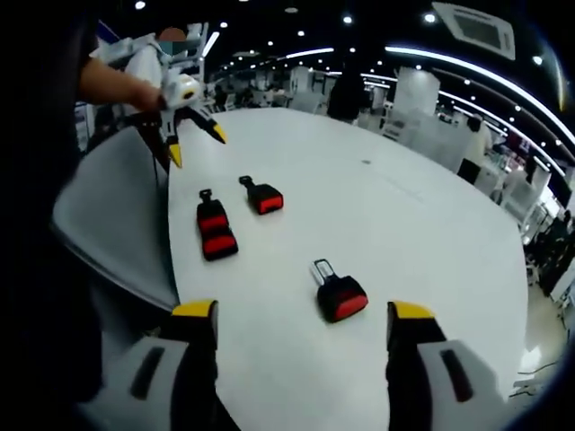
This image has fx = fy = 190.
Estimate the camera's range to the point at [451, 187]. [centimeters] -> ~60.1 cm
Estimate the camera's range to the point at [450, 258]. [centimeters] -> ~28.7 cm
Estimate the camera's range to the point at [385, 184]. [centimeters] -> ~50.5 cm
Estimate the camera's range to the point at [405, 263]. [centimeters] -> ~27.7 cm
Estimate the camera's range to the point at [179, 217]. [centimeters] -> ~32.3 cm
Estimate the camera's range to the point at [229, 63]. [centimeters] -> ~409.4 cm
